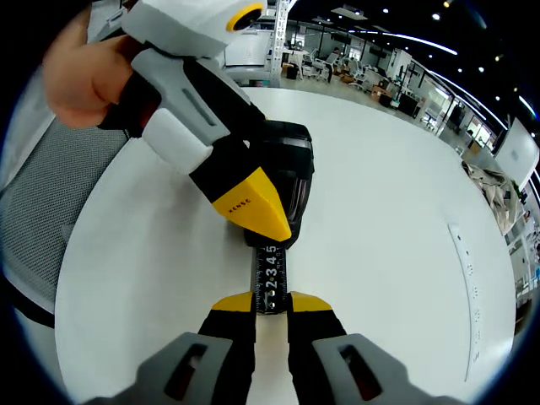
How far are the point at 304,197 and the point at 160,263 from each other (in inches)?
5.20

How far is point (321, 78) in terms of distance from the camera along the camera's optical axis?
11.400 ft

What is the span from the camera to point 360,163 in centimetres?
23.9

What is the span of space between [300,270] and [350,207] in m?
0.09

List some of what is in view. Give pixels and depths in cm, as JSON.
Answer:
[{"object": "black numbered blade", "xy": [272, 271], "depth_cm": 12.2}]

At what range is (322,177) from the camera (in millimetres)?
210

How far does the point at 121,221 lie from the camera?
14.7 centimetres

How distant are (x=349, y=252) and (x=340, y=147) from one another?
0.18 meters

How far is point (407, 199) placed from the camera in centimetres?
20.6

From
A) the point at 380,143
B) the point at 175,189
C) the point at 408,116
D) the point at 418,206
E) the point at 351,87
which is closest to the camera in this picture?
the point at 175,189

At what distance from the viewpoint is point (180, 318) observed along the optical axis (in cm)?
10.6

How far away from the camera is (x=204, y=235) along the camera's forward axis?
0.497 feet

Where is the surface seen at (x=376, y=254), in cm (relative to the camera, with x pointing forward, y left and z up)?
(15.3, -10.3, -4.6)

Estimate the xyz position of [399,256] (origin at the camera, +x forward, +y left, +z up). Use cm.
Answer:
(15.2, -13.6, -5.2)

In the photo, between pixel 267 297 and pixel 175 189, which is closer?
pixel 267 297

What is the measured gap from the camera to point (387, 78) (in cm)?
293.7

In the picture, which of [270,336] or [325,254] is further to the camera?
[325,254]

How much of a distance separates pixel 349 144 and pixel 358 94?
167.77 inches
